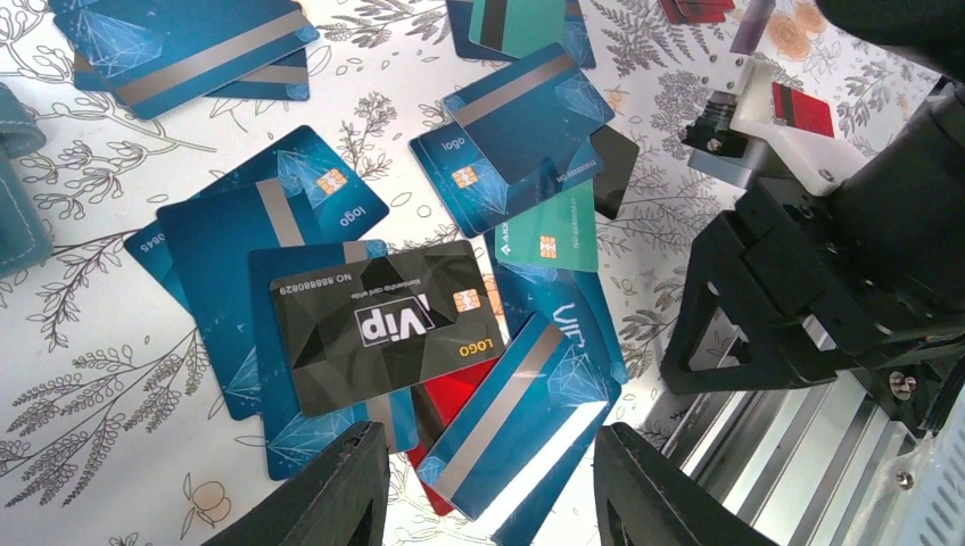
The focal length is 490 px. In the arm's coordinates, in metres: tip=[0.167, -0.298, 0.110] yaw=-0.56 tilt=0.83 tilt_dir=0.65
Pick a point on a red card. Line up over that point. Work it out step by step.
Red card: at (440, 397)
Spot straight below the gripper: (399, 445)
Error right in the picture ≈ 0.017 m
Error up in the picture ≈ 0.019 m
Picture right, in the arm's axes = (cos(yaw), sin(yaw)) = (cos(-0.56), sin(-0.56)) = (0.847, -0.531)
Picture up, in the arm's axes = (-sin(yaw), cos(yaw)) = (0.531, 0.847)
Move = error right · picture right + error up · picture up = 0.017 · (0.847, -0.531) + 0.019 · (0.531, 0.847) = (0.024, 0.007) m
New position = tip + move = (0.167, -0.298) + (0.024, 0.007) = (0.191, -0.291) m
Length of the move = √(0.024² + 0.007²) = 0.025 m
Lined up already (within 0.02 m)? 0.025 ≥ 0.02, so no
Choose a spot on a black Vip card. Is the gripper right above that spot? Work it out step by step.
Black Vip card: at (387, 319)
Spot straight below the gripper: (399, 445)
Error right in the picture ≈ -0.007 m
Error up in the picture ≈ 0.049 m
Picture right, in the arm's axes = (cos(yaw), sin(yaw)) = (cos(-0.56), sin(-0.56)) = (0.847, -0.531)
Picture up, in the arm's axes = (-sin(yaw), cos(yaw)) = (0.531, 0.847)
Move = error right · picture right + error up · picture up = -0.007 · (0.847, -0.531) + 0.049 · (0.531, 0.847) = (0.020, 0.045) m
New position = tip + move = (0.167, -0.298) + (0.020, 0.045) = (0.187, -0.253) m
Length of the move = √(0.020² + 0.045²) = 0.049 m
Lined up (within 0.02 m)? 0.049 ≥ 0.02, so no
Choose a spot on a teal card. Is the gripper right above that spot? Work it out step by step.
Teal card: at (547, 238)
Spot straight below the gripper: (399, 445)
Error right in the picture ≈ 0.068 m
Error up in the picture ≈ 0.093 m
Picture right, in the arm's axes = (cos(yaw), sin(yaw)) = (cos(-0.56), sin(-0.56)) = (0.847, -0.531)
Picture up, in the arm's axes = (-sin(yaw), cos(yaw)) = (0.531, 0.847)
Move = error right · picture right + error up · picture up = 0.068 · (0.847, -0.531) + 0.093 · (0.531, 0.847) = (0.107, 0.043) m
New position = tip + move = (0.167, -0.298) + (0.107, 0.043) = (0.274, -0.255) m
Length of the move = √(0.107² + 0.043²) = 0.115 m
Lined up (within 0.02 m)? 0.115 ≥ 0.02, so no
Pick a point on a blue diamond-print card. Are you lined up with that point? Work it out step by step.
Blue diamond-print card: at (530, 113)
Spot straight below the gripper: (399, 445)
Error right in the picture ≈ 0.060 m
Error up in the picture ≈ 0.162 m
Picture right, in the arm's axes = (cos(yaw), sin(yaw)) = (cos(-0.56), sin(-0.56)) = (0.847, -0.531)
Picture up, in the arm's axes = (-sin(yaw), cos(yaw)) = (0.531, 0.847)
Move = error right · picture right + error up · picture up = 0.060 · (0.847, -0.531) + 0.162 · (0.531, 0.847) = (0.137, 0.105) m
New position = tip + move = (0.167, -0.298) + (0.137, 0.105) = (0.304, -0.193) m
Length of the move = √(0.137² + 0.105²) = 0.173 m
Lined up (within 0.02 m)? 0.173 ≥ 0.02, so no
